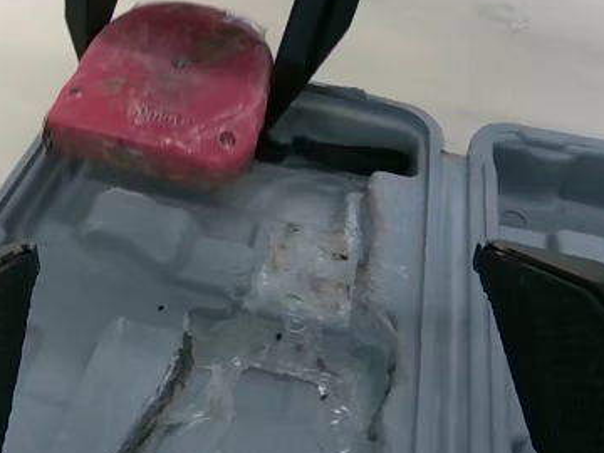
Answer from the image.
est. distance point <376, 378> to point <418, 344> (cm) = 1.3
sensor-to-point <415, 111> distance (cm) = 21.9
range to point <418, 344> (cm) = 16.0
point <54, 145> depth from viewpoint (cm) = 18.0
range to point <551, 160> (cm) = 21.3
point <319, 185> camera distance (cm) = 21.2
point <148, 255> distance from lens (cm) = 17.4
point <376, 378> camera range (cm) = 16.4
